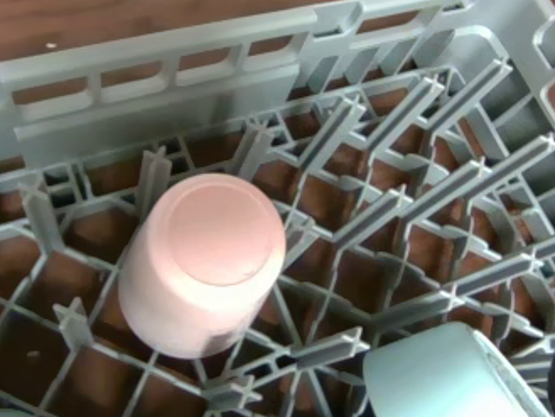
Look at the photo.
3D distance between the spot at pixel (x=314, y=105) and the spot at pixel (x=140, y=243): 187 millimetres.
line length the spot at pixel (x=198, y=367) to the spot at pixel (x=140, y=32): 227 millimetres.
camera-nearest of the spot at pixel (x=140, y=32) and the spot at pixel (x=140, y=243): The spot at pixel (x=140, y=243).
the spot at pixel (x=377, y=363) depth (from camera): 245 millimetres.
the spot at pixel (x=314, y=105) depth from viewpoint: 369 millimetres.
